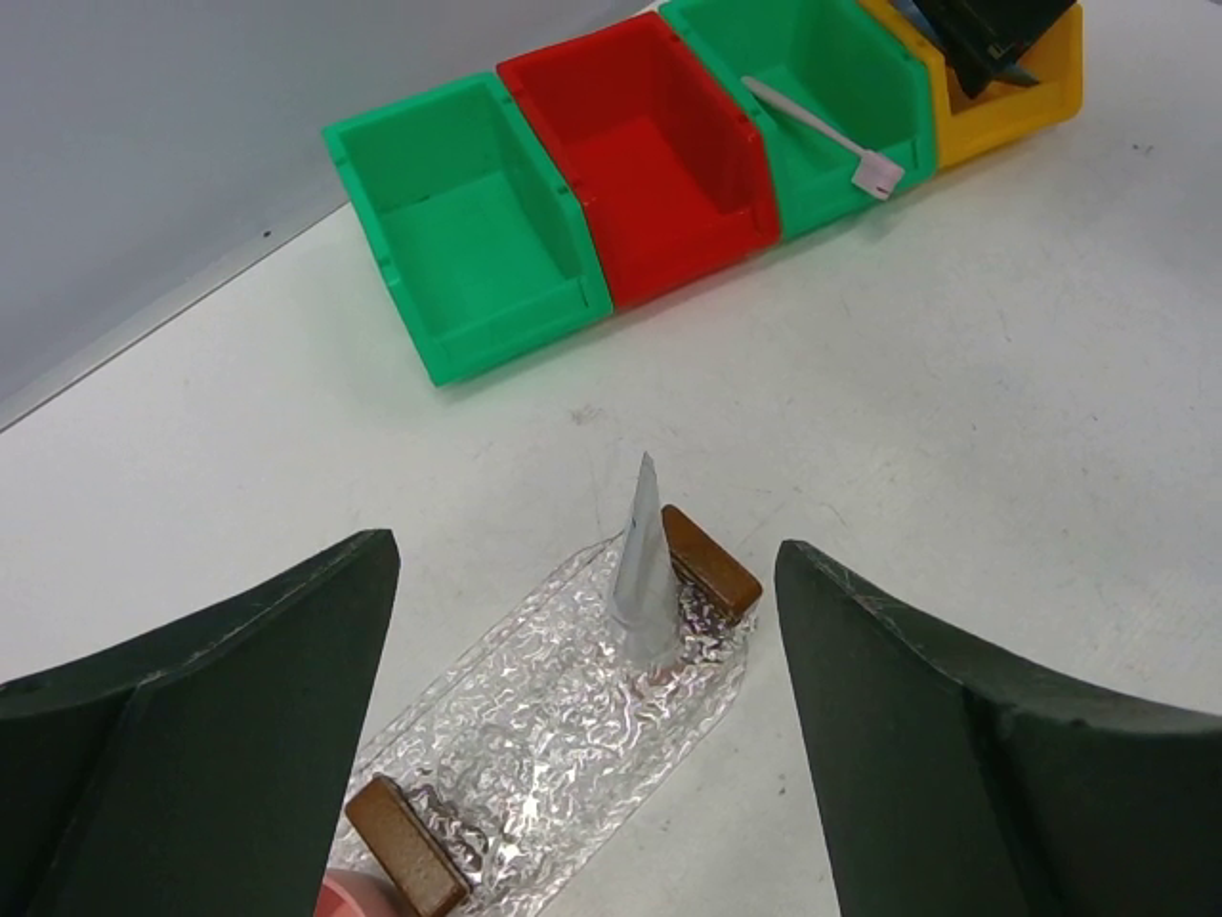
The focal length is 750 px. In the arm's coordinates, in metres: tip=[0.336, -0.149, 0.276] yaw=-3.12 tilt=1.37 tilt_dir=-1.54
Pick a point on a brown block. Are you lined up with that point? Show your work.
Brown block: at (384, 820)
Where the gripper would land if lowered vertically: (628, 738)
Gap right in the image ≈ -0.096 m
Gap up in the image ≈ -0.041 m
Image right, in the arm's axes = (cos(yaw), sin(yaw)) = (cos(-3.12), sin(-3.12)) = (-1.000, -0.022)
Image up, in the arm's axes = (-sin(yaw), cos(yaw)) = (0.022, -1.000)
Move = gap right × image right + gap up × image up = -0.096 × (-1.000, -0.022) + (-0.041) × (0.022, -1.000) = (0.095, 0.043) m
New position = tip + move = (0.336, -0.149) + (0.095, 0.043) = (0.431, -0.106) m
Length of the move = √(0.095² + 0.043²) = 0.104 m
Lined up (within 0.02 m)? 0.104 ≥ 0.02, so no
